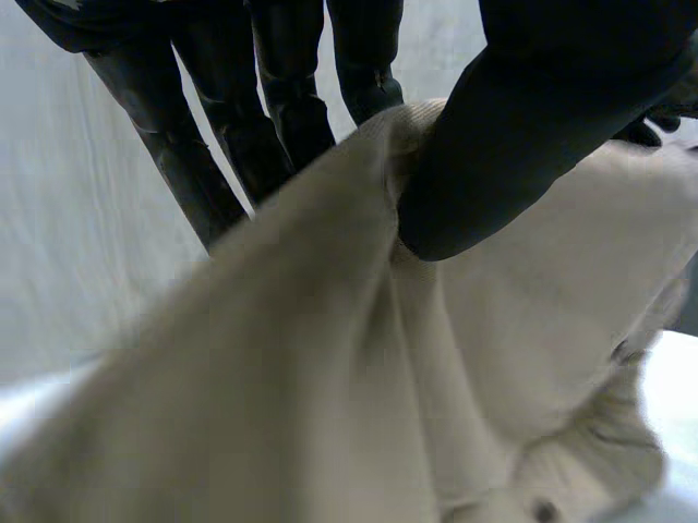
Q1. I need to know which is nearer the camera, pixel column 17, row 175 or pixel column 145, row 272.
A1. Pixel column 17, row 175.

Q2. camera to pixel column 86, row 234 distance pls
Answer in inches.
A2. ~23.9 inches.

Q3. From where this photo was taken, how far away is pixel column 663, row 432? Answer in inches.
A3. ~16.0 inches.

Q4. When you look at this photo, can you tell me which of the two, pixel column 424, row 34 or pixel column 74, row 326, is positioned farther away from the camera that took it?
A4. Pixel column 424, row 34.

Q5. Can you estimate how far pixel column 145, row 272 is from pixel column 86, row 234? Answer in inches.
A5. ~3.9 inches.

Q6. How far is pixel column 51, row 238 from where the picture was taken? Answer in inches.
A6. ~22.9 inches.

